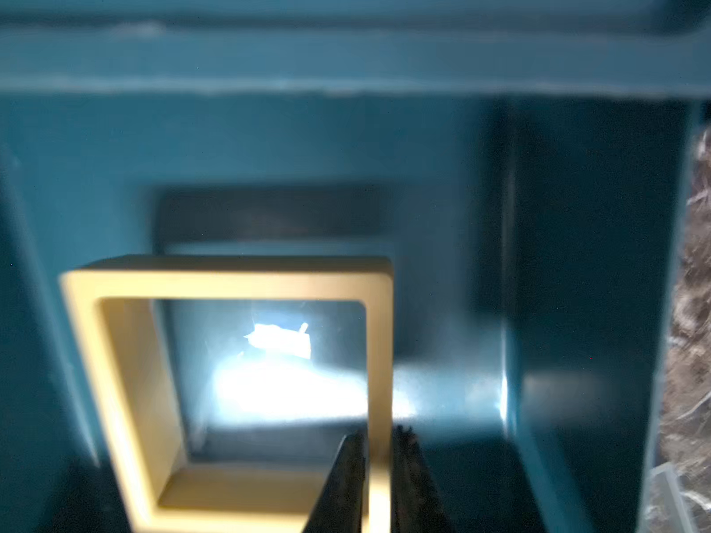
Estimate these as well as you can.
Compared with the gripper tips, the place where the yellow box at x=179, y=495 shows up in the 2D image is lower.
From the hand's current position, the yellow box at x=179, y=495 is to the left.
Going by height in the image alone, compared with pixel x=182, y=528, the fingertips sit higher.
